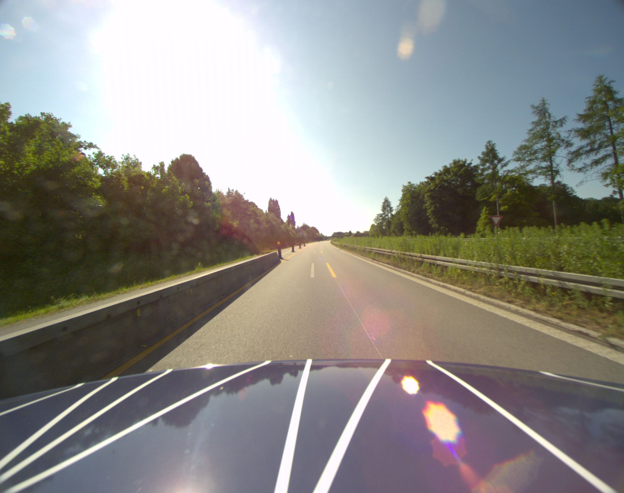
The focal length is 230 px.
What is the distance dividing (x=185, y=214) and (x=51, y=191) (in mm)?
10478

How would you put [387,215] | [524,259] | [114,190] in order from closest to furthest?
[524,259] < [114,190] < [387,215]

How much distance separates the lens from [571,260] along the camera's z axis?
4.83 metres

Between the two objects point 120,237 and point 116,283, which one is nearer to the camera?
point 116,283

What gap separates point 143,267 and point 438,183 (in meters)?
39.1

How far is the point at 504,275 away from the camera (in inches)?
220

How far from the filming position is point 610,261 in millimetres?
3938

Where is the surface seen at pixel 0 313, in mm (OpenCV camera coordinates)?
(-9486, 2027, 7020)

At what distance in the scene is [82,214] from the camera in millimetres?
11978

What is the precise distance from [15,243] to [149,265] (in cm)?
560

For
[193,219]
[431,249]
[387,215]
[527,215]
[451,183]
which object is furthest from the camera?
[387,215]

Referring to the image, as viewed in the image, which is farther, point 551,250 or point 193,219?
point 193,219

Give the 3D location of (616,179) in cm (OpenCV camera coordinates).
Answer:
(1959, -430, 1512)

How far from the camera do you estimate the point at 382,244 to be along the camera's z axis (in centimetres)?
1637

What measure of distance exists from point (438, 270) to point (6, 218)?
1686 centimetres

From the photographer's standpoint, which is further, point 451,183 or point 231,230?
point 451,183

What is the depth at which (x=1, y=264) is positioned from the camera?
350 inches

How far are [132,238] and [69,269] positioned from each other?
4629mm

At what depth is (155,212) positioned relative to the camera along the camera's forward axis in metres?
18.1

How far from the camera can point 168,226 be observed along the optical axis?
19585 mm

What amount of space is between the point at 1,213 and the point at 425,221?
47178 millimetres

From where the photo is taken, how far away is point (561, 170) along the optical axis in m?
18.7

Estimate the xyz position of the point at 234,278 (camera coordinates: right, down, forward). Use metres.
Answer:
(-2.47, 1.01, 7.35)
